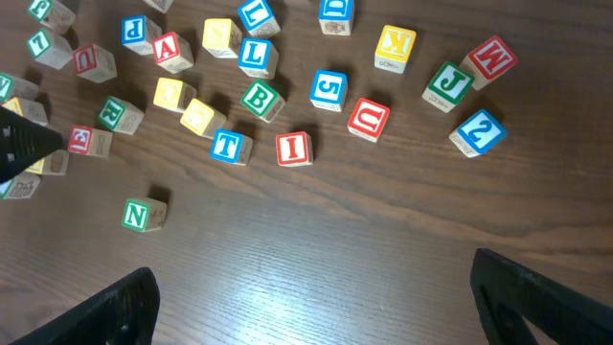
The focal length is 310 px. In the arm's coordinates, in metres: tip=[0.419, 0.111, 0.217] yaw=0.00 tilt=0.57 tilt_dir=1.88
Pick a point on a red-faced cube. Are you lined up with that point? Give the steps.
Red-faced cube: at (371, 113)
Spot straight below the gripper: (346, 229)
Gap right in the picture ≈ 0.025 m
Gap up in the picture ≈ 0.107 m
Picture right, in the arm's axes = (cos(yaw), sin(yaw)) = (cos(0.00), sin(0.00)) = (1.000, 0.000)
Picture up, in the arm's axes = (-sin(yaw), cos(yaw)) = (0.000, 1.000)
Move = gap right * picture right + gap up * picture up = 0.025 * (1.000, 0.000) + 0.107 * (0.000, 1.000) = (0.025, 0.107) m
Target = tip + move = (0.419, 0.111) + (0.025, 0.107) = (0.444, 0.218) m
Distance to move = sqrt(0.025^2 + 0.107^2) = 0.110 m
Lined up (within 0.02 m)? 0.110 >= 0.02, so no
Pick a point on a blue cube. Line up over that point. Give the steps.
Blue cube: at (329, 90)
Spot straight below the gripper: (346, 229)
Gap right in the picture ≈ -0.013 m
Gap up in the picture ≈ 0.131 m
Picture right, in the arm's axes = (cos(yaw), sin(yaw)) = (cos(0.00), sin(0.00)) = (1.000, 0.000)
Picture up, in the arm's axes = (-sin(yaw), cos(yaw)) = (0.000, 1.000)
Move = gap right * picture right + gap up * picture up = -0.013 * (1.000, 0.000) + 0.131 * (0.000, 1.000) = (-0.013, 0.131) m
Target = tip + move = (0.419, 0.111) + (-0.013, 0.131) = (0.406, 0.242) m
Distance to move = sqrt((-0.013)^2 + 0.131^2) = 0.132 m
Lined up already (within 0.02 m)? 0.132 >= 0.02, so no
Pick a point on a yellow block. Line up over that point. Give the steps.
Yellow block: at (397, 41)
Spot straight below the gripper: (346, 229)
Gap right in the picture ≈ 0.050 m
Gap up in the picture ≈ 0.172 m
Picture right, in the arm's axes = (cos(yaw), sin(yaw)) = (cos(0.00), sin(0.00)) = (1.000, 0.000)
Picture up, in the arm's axes = (-sin(yaw), cos(yaw)) = (0.000, 1.000)
Move = gap right * picture right + gap up * picture up = 0.050 * (1.000, 0.000) + 0.172 * (0.000, 1.000) = (0.050, 0.172) m
Target = tip + move = (0.419, 0.111) + (0.050, 0.172) = (0.469, 0.283) m
Distance to move = sqrt(0.050^2 + 0.172^2) = 0.179 m
Lined up already (within 0.02 m)? 0.179 >= 0.02, so no
